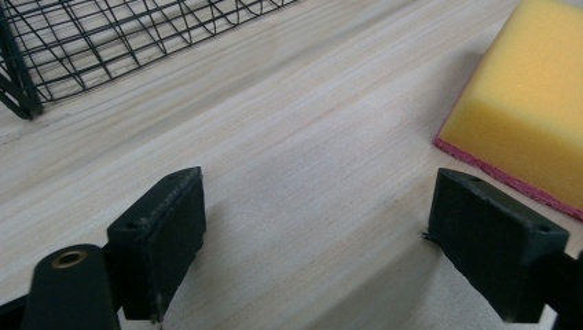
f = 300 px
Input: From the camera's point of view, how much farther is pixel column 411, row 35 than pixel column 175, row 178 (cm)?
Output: 7.3
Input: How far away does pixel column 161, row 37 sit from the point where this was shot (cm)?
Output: 15.0
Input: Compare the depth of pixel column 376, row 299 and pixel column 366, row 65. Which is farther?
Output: pixel column 366, row 65
